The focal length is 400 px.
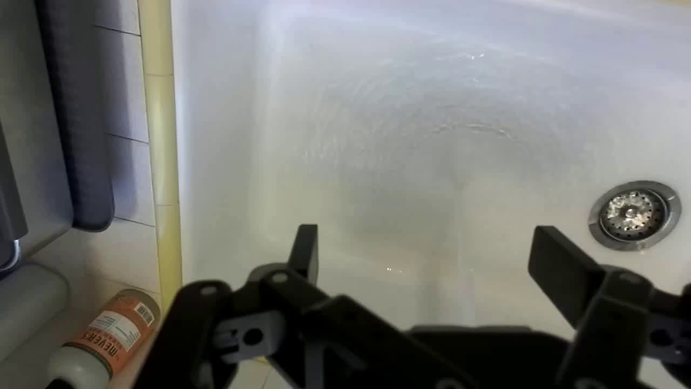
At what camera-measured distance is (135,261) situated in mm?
510

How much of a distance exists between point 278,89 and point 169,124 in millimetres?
173

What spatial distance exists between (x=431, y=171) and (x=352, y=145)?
0.120 metres

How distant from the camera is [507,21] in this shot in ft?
1.528

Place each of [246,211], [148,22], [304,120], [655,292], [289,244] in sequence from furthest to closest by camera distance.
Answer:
[289,244]
[246,211]
[304,120]
[148,22]
[655,292]

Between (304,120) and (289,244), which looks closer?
(304,120)

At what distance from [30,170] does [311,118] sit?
1.060ft

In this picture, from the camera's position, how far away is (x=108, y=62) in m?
0.391

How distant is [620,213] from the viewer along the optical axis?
1.811ft

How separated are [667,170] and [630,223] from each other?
84 mm

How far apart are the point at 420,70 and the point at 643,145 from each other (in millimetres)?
299

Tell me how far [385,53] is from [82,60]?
33.0 centimetres

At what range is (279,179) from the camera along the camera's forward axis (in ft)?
2.007

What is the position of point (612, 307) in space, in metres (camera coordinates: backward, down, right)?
(-0.094, 0.026, 0.062)

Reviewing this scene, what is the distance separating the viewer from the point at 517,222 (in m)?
0.582

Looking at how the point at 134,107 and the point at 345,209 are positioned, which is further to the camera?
the point at 345,209

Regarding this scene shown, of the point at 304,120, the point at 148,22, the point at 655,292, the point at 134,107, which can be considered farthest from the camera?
the point at 304,120

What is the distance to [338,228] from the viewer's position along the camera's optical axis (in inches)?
24.92

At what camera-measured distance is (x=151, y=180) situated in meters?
0.448

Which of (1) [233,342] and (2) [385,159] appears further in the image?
(2) [385,159]

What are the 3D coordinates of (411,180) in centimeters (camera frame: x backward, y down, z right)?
(-57.9, -2.4, 9.2)

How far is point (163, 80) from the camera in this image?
397 mm

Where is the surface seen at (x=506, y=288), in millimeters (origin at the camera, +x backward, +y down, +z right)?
(-623, 146, 248)
